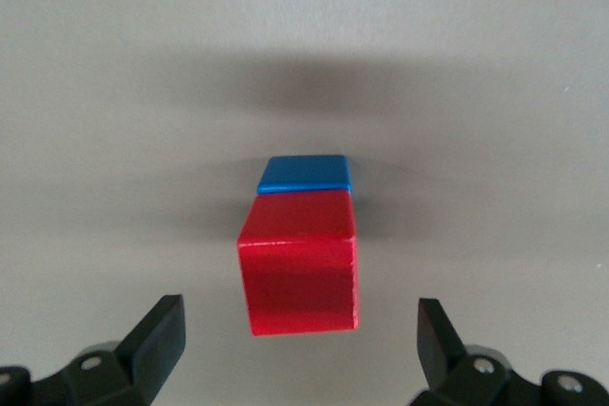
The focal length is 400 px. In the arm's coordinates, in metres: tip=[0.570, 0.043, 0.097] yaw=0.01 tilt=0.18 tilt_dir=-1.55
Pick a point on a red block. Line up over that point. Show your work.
Red block: pixel (299, 261)
Spot straight below the gripper: (305, 299)
Gap right in the picture ~ -0.001 m
Gap up in the picture ~ 0.018 m
Picture right, in the arm's axes = (cos(yaw), sin(yaw)) = (cos(0.01), sin(0.01)) = (1.000, 0.010)
Picture up, in the arm's axes = (-sin(yaw), cos(yaw)) = (-0.010, 1.000)
Move = gap right * picture right + gap up * picture up = -0.001 * (1.000, 0.010) + 0.018 * (-0.010, 1.000) = (-0.001, 0.018) m
Goal = tip + move = (0.570, 0.043) + (-0.001, 0.018) = (0.569, 0.061) m
Distance to move = sqrt((-0.001)**2 + 0.018**2) = 0.018 m
Already lined up (within 0.02 m)? 0.018 < 0.02, so yes
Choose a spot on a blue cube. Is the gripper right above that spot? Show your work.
Blue cube: pixel (303, 174)
Spot straight below the gripper: (305, 299)
Gap right in the picture ~ -0.003 m
Gap up in the picture ~ 0.034 m
Picture right, in the arm's axes = (cos(yaw), sin(yaw)) = (cos(0.01), sin(0.01)) = (1.000, 0.010)
Picture up, in the arm's axes = (-sin(yaw), cos(yaw)) = (-0.010, 1.000)
Move = gap right * picture right + gap up * picture up = -0.003 * (1.000, 0.010) + 0.034 * (-0.010, 1.000) = (-0.003, 0.034) m
Goal = tip + move = (0.570, 0.043) + (-0.003, 0.034) = (0.567, 0.077) m
Distance to move = sqrt((-0.003)**2 + 0.034**2) = 0.034 m
Lined up (within 0.02 m)? 0.034 >= 0.02, so no
